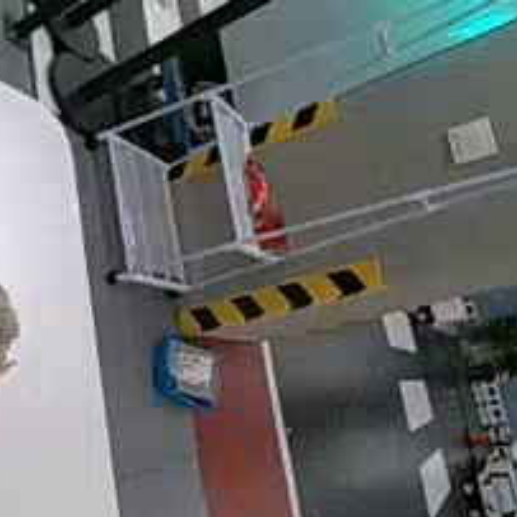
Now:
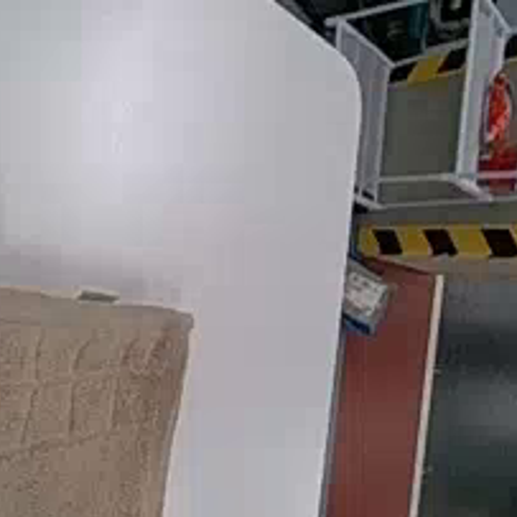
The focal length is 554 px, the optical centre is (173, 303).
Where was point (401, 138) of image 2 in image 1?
[191, 226]
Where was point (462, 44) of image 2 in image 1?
[217, 141]
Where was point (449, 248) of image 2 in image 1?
[257, 311]
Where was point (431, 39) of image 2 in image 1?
[193, 142]
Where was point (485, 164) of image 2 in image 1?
[259, 230]
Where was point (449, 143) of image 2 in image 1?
[226, 218]
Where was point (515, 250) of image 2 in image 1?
[308, 299]
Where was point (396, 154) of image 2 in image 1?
[187, 236]
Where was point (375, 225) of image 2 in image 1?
[191, 306]
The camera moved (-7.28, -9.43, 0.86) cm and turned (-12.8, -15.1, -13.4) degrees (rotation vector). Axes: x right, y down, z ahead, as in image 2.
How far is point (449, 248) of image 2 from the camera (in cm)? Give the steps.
Match in image 1: (257, 311)
Lens distortion: small
Without the rotation = (257, 311) rotated by (12.8, 15.1, 13.4) degrees = (429, 221)
Disparity in y = 221 - 248 = -27 px
Pixels from centre = 221 - 303 = -82 px
Depth = (focal length * move down - pixels from centre * move ahead) / disparity = (554 * (-9.43) - (-82) * 0.86) / (-27) = (-5224.22 - (-70.52)) / (-27) = -5153.7 / (-27) = 190.9 cm
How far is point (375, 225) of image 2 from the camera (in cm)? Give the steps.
Match in image 1: (191, 306)
Lens distortion: small
Without the rotation = (191, 306) rotated by (12.8, 15.1, 13.4) degrees = (357, 200)
Disparity in y = 200 - 225 = -25 px
Pixels from centre = 200 - 303 = -103 px
Depth = (focal length * move down - pixels from centre * move ahead) / disparity = (554 * (-9.43) - (-103) * 0.86) / (-25) = (-5224.22 - (-88.58)) / (-25) = -5135.64 / (-25) = 205.4 cm
